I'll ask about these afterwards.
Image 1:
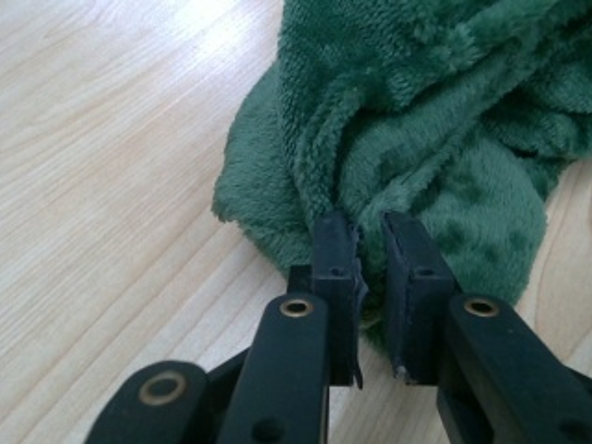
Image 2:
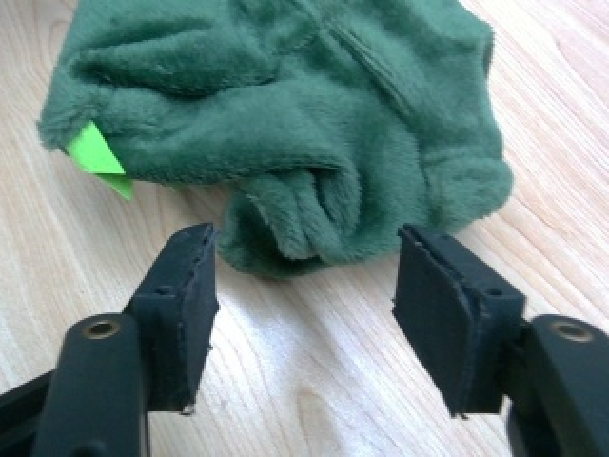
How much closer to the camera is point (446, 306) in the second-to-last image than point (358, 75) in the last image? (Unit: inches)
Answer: 2.4 inches.
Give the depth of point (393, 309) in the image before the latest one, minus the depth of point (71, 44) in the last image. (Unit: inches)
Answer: -1.2 inches.
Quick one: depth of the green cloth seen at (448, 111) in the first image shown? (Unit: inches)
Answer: 4.1 inches.
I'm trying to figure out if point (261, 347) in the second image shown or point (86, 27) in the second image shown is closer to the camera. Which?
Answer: Point (86, 27) in the second image shown.
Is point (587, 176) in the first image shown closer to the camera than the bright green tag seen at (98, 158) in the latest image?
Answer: No.
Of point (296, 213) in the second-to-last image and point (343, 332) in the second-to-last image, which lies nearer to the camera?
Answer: Point (343, 332) in the second-to-last image.
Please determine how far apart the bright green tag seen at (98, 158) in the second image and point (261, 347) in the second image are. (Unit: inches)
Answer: 3.1 inches.
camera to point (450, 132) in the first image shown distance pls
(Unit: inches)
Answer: 4.2 inches.
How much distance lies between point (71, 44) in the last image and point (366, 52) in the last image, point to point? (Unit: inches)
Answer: 3.5 inches.
